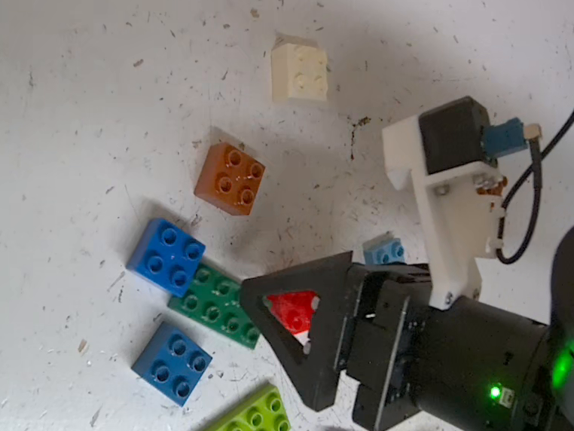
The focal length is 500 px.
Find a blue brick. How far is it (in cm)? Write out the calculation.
Position in the image: (167, 256)
Opposite edges: (139, 239), (194, 272)
Apparent size = √((194 − 139)² + (272 − 239)²) = 64 px
Real size ≈ 3.6 cm
Distance from the camera = focal length × real size / apparent size = 500 × 3.6 / 64 = 28.1 cm
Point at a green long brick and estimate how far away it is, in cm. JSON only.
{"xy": [252, 426], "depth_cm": 32.0}
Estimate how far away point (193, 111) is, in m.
0.30
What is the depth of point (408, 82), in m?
0.40
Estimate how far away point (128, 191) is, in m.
0.28
